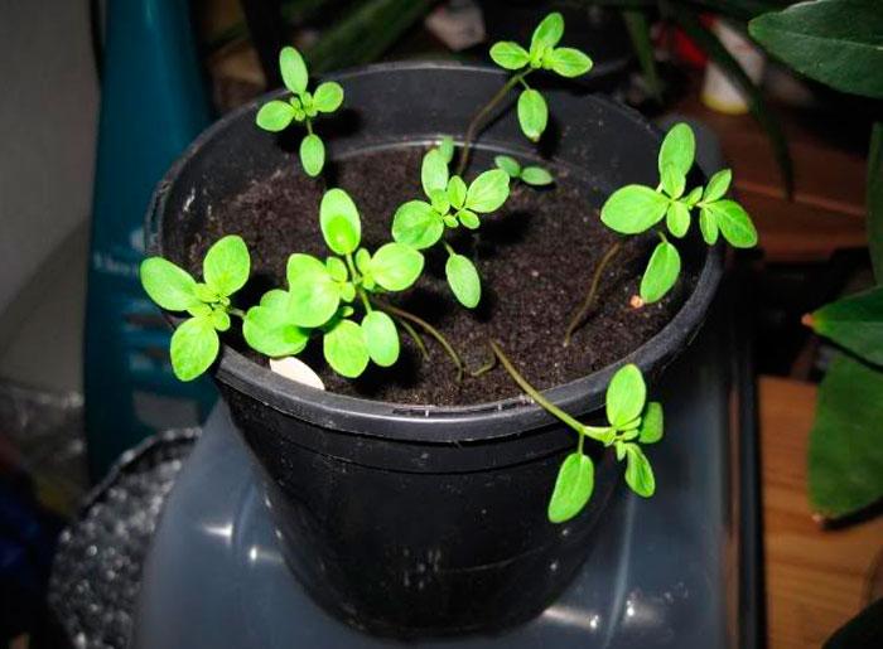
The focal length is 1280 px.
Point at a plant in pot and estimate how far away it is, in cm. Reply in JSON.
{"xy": [434, 301], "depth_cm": 30.9}
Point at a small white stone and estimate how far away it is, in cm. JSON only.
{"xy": [297, 371], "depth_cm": 27.7}
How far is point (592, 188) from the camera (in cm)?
33.1
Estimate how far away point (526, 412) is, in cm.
24.7
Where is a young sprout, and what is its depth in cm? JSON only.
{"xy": [675, 214], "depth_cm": 25.7}
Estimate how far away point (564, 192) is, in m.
0.334
